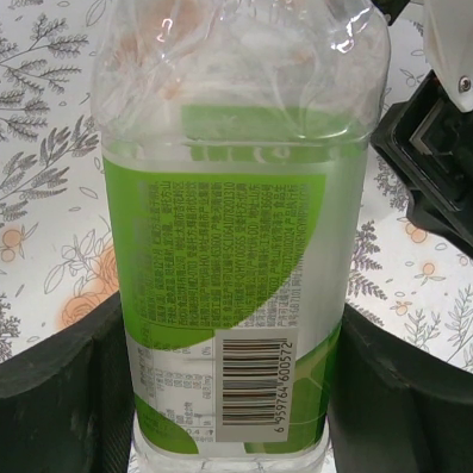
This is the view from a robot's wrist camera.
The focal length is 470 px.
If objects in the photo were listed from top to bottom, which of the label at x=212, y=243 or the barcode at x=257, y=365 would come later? the barcode
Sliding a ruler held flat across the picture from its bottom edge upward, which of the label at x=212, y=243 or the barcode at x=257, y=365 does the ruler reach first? the barcode
